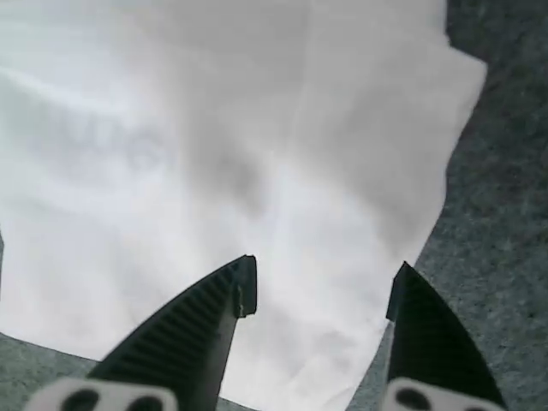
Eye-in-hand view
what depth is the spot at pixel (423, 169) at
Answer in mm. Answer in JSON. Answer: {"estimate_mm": 144}
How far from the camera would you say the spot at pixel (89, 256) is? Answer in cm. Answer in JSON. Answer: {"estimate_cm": 16.8}
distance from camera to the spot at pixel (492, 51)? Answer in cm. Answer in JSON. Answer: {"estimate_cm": 12.7}
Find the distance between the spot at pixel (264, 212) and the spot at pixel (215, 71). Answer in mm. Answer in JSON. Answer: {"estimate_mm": 56}
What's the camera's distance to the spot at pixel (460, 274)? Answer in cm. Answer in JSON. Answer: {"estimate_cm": 16.1}
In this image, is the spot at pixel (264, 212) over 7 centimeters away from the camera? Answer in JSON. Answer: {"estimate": true}
